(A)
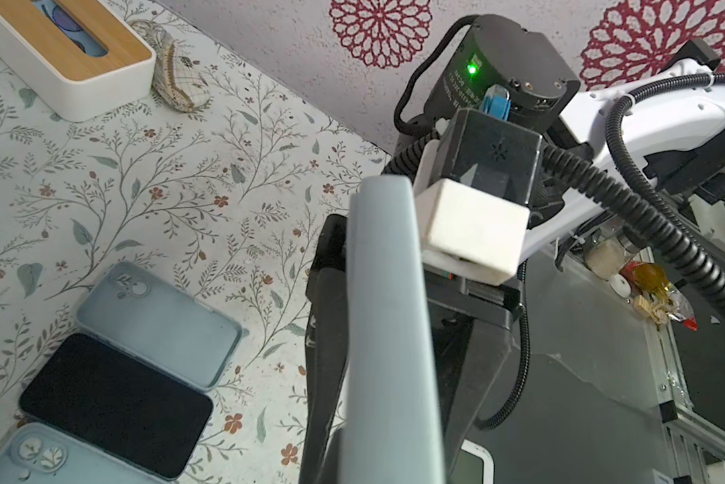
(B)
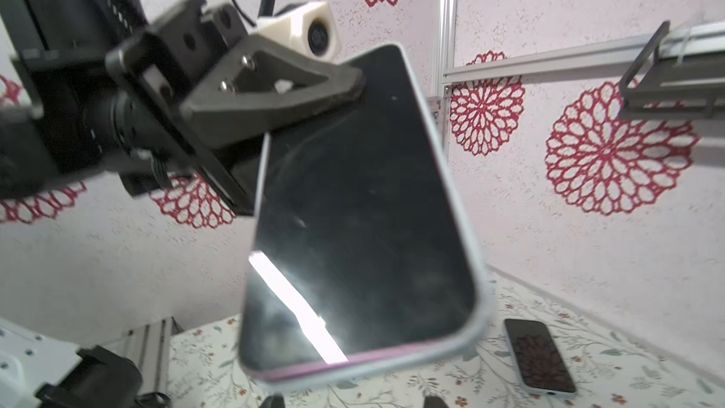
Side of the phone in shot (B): right.
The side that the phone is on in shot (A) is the left.
